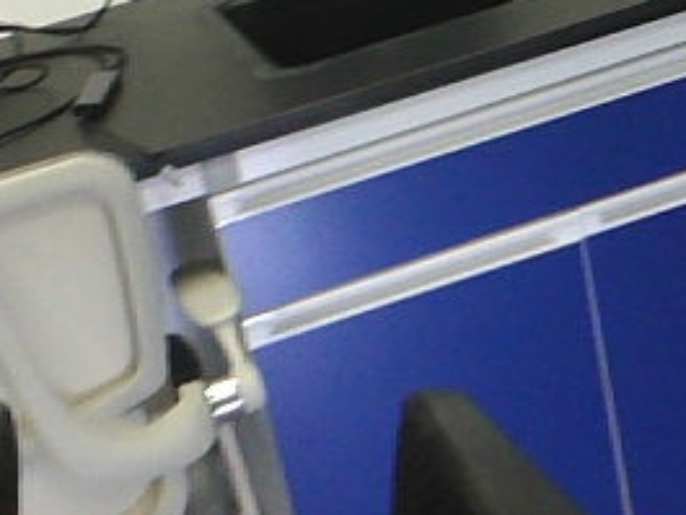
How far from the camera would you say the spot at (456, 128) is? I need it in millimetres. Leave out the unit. 1362
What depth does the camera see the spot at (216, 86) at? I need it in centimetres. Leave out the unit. 141.8
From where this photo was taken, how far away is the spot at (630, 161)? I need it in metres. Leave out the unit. 1.441
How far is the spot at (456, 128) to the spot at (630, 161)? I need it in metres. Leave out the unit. 0.210
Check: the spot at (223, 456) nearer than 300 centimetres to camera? yep
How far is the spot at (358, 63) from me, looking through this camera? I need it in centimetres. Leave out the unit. 138.4
